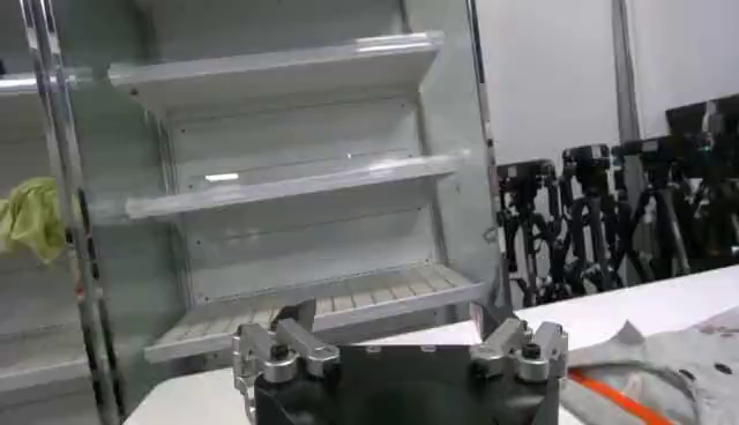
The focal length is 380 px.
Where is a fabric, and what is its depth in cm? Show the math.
Location: (31, 228)
Endpoints: (32, 178), (32, 251)
Size in pixels = 251 - 178 = 73 px
True size: about 17.9 cm
Depth = focal length * true size / size in pixels = 380 * 17.9 / 73 = 93.2 cm
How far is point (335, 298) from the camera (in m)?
1.174
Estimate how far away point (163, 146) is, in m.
1.281
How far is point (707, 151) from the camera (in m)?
1.197
